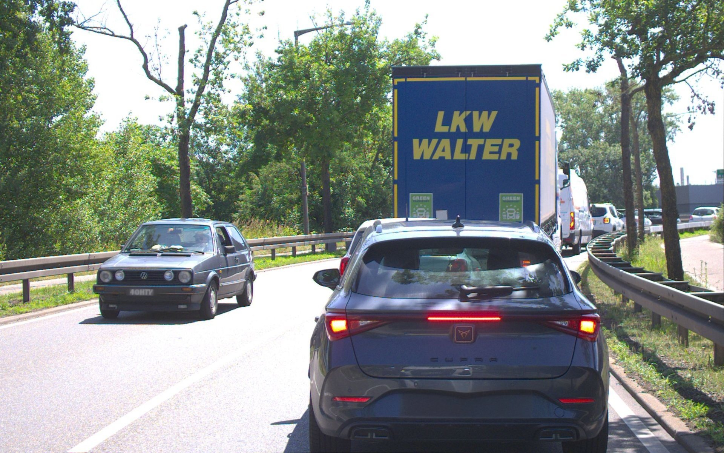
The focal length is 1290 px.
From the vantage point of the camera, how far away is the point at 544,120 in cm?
2196

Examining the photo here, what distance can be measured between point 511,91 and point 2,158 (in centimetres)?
1851

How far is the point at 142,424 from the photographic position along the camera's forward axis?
9323mm

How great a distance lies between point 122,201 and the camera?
132 feet

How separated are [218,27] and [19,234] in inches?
278

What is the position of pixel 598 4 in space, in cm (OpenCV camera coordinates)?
(374, -338, 2021)

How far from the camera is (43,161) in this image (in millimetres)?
33758

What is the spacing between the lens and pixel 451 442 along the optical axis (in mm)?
6728

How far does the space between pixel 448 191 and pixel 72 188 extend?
14830 millimetres

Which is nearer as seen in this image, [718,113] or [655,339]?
[655,339]

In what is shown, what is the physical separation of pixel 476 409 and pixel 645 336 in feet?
26.4

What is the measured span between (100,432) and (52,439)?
0.35 m

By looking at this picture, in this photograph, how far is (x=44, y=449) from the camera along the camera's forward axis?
27.3 ft

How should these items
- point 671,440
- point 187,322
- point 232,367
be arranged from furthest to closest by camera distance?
point 187,322, point 232,367, point 671,440

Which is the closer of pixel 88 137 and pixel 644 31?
pixel 644 31

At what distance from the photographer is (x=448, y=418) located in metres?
6.63

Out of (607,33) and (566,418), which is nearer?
(566,418)

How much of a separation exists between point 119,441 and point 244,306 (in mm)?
12027

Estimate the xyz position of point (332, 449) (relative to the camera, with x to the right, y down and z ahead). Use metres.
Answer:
(-0.15, 1.29, 7.39)

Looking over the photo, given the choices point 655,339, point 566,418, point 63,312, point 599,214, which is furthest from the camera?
point 599,214

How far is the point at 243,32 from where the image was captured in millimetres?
32048

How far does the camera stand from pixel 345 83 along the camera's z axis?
137ft

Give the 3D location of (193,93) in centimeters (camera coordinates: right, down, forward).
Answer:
(-414, -318, 3215)
